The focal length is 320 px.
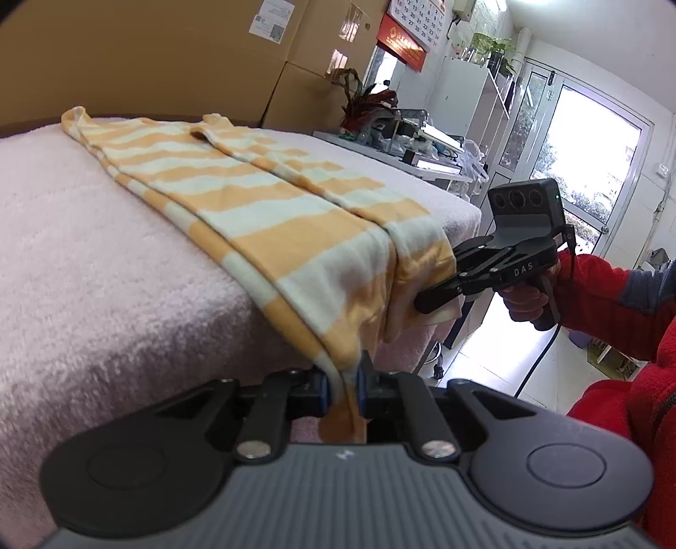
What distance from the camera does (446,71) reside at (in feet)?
3.391

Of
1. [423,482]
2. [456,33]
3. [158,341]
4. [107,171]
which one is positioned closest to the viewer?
[423,482]

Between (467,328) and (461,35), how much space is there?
1367mm

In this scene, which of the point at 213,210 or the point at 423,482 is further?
the point at 213,210

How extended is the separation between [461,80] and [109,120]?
121.5 centimetres

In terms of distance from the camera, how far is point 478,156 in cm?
98.0

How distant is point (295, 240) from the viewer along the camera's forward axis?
14.3 centimetres

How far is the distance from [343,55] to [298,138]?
312 mm

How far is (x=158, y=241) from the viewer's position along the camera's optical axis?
0.118 meters

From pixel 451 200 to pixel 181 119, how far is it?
46.2cm

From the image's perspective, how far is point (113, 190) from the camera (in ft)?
0.478

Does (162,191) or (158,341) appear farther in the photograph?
(162,191)

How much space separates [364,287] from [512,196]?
222mm

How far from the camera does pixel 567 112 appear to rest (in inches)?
62.72

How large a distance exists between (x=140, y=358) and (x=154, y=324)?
0.47 inches

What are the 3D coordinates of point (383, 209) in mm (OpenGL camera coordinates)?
(26, 52, -225)

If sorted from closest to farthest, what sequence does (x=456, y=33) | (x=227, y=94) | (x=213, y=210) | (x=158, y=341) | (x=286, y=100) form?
(x=158, y=341) → (x=213, y=210) → (x=227, y=94) → (x=286, y=100) → (x=456, y=33)

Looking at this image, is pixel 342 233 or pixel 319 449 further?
pixel 342 233

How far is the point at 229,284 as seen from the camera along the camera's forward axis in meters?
0.111

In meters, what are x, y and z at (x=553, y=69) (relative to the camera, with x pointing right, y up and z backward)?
(1.459, 1.500, -1.493)

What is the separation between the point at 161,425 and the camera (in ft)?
0.204

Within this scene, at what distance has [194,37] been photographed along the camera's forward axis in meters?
0.338

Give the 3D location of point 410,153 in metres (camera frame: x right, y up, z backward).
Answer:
(0.131, 0.268, -0.618)
